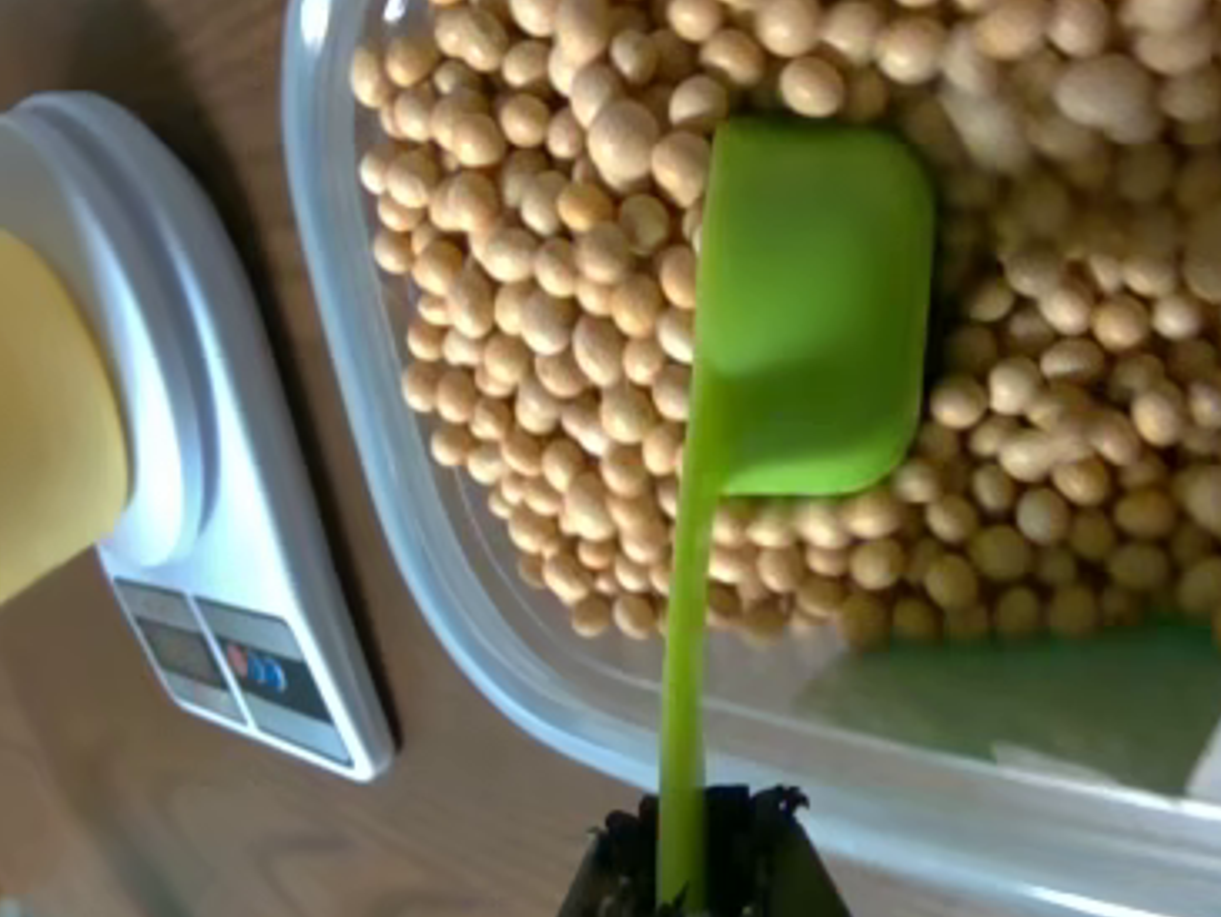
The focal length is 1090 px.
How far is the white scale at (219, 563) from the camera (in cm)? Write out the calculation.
Physical span ≈ 21.6 cm
Opposite edges: (38, 99), (315, 763)
Apparent span = sqrt((315 - 38)^2 + (763 - 99)^2) = 719 px
Depth = focal length * physical span / apparent span = 1090 * 21.6 / 719 = 32.7 cm
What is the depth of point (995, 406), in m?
0.118
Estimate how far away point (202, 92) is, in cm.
29.8
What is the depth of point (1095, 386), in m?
0.111
